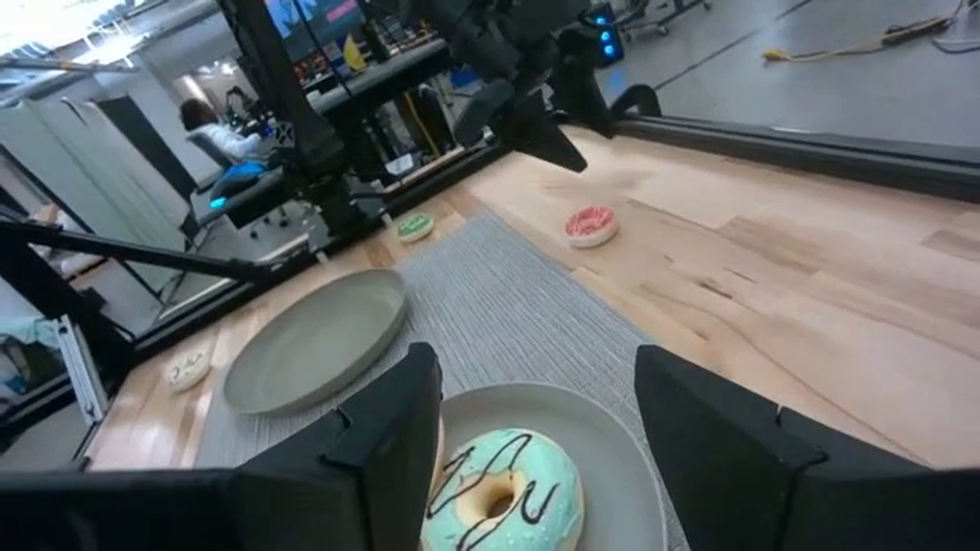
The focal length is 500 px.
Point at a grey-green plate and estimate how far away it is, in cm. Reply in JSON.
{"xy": [325, 339], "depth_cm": 49.5}
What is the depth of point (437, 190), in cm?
74.8
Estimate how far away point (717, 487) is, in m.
0.07
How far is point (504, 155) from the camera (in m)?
0.76
